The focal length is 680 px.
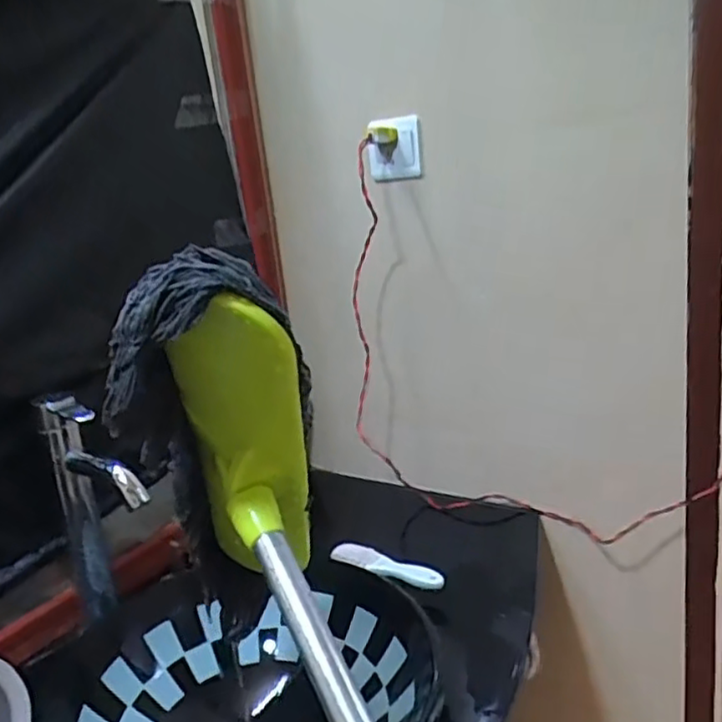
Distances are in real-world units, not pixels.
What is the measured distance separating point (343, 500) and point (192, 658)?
0.448 m

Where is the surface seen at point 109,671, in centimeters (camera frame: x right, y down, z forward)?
(-28.6, 35.3, 76.7)

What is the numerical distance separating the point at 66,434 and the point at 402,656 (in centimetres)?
45.2

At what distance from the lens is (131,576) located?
2.842 feet

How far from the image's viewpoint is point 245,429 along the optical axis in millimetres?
486

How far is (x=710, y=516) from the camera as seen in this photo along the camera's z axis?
91.4 cm

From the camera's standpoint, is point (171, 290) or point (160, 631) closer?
point (171, 290)

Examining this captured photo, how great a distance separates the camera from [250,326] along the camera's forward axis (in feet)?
1.331

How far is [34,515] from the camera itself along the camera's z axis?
2.682ft

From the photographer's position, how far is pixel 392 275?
998 mm

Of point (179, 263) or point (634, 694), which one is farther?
point (634, 694)

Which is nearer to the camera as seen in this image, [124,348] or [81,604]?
[124,348]

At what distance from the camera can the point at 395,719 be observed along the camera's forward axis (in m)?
0.706

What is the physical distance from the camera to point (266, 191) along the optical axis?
1.111 meters

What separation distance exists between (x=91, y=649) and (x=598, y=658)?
0.759 meters

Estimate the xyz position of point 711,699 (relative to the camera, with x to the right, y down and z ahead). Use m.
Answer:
(0.540, 0.522, 1.041)

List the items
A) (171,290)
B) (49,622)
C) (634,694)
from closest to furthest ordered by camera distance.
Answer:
(171,290)
(49,622)
(634,694)

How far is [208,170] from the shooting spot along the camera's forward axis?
98.1 centimetres

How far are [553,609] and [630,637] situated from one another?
0.124 metres

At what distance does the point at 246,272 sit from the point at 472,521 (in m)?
0.740

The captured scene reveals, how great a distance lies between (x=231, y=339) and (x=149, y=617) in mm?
566

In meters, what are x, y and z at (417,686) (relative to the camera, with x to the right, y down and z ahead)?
(0.059, 0.339, 0.704)

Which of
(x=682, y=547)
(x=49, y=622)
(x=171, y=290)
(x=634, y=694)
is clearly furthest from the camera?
(x=634, y=694)
